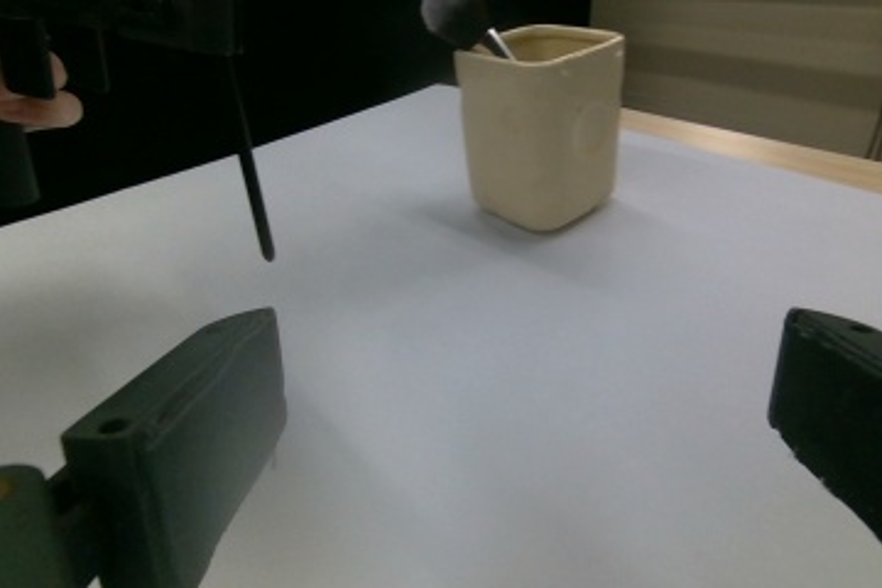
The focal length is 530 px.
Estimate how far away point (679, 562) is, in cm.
17.4
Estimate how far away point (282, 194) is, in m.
0.440
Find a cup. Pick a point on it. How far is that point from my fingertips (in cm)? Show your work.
Where the fingertips would meet: at (521, 324), depth ≈ 11.2 cm
Cup: at (540, 96), depth ≈ 28.7 cm
Ahead = object depth - fingertip depth = 28.7 - 11.2 = 17.5 cm
Right of the fingertips ≈ 2.4 cm
Down from the fingertips ≈ -11.3 cm
Total distance = sqrt(ahead^2 + right^2 + down^2) = sqrt(17.5^2 + 2.4^2 + (-11.3)^2) = 21.0 cm
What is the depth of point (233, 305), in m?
0.319
